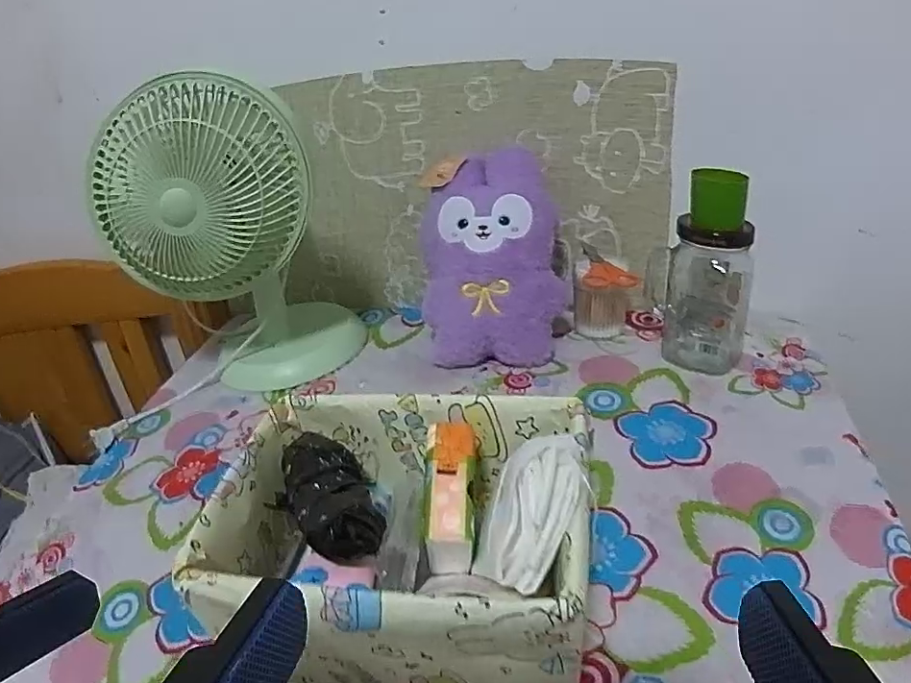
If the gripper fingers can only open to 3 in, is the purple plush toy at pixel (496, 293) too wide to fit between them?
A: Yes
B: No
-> A
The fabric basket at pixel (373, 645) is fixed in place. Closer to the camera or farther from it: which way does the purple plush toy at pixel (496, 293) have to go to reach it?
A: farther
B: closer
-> B
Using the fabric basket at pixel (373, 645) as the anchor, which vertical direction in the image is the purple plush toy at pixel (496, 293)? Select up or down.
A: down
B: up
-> B
